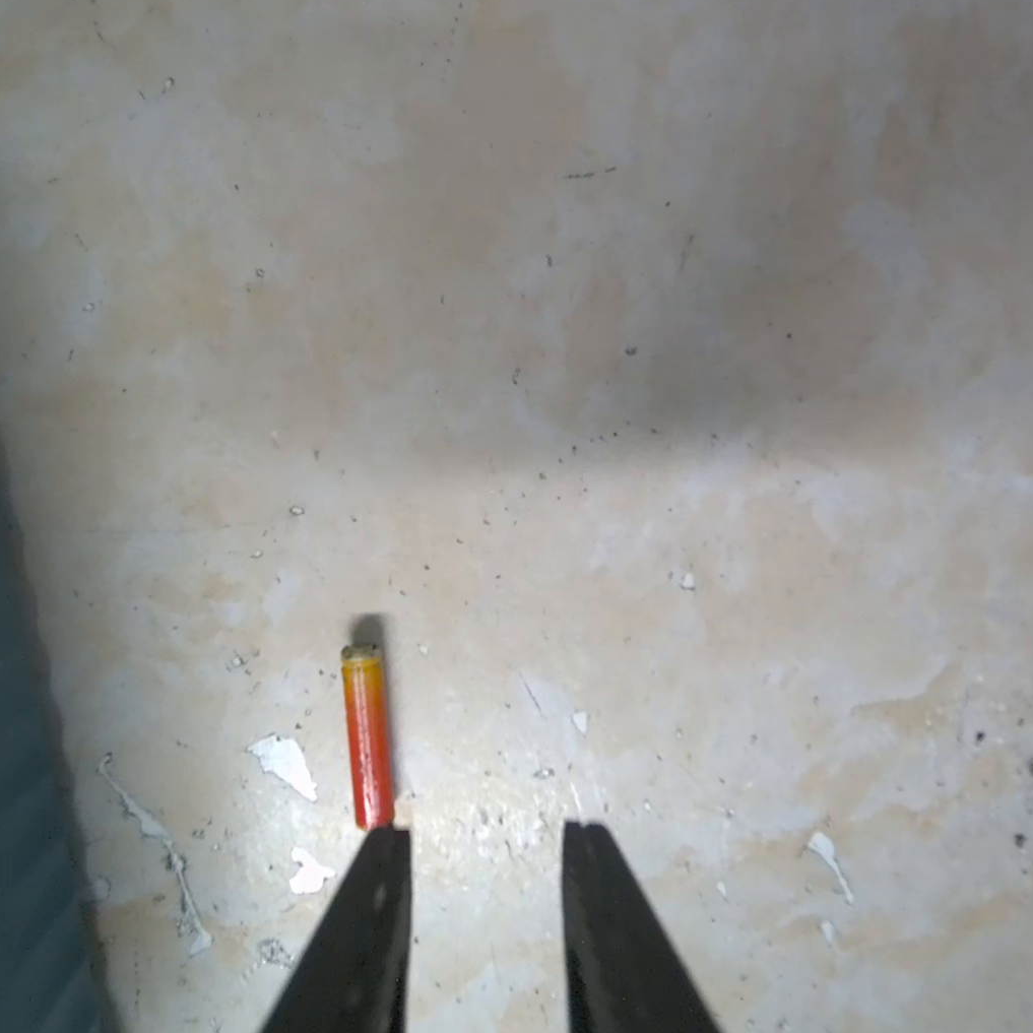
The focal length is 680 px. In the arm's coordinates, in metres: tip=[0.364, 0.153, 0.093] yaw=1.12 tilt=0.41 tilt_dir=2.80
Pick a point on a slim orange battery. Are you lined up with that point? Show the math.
Slim orange battery: pixel (365, 682)
Going straight down, the gripper lands at: (470, 672)
Error right in the image: about -0.026 m
Error up in the image: about 0.001 m
Image right, in the arm's axes = (cos(yaw), sin(yaw)) = (cos(1.12), sin(1.12)) = (0.436, 0.900)
Image up, in the arm's axes = (-sin(yaw), cos(yaw)) = (-0.900, 0.436)
Move = error right * image right + error up * image up = -0.026 * (0.436, 0.900) + 0.001 * (-0.900, 0.436) = (-0.012, -0.023) m
New position = tip + move = (0.364, 0.153) + (-0.012, -0.023) = (0.352, 0.130) m
Length of the move = sqrt((-0.012)^2 + (-0.023)^2) = 0.026 m
Lined up (within 0.02 m)? 0.026 >= 0.02, so no
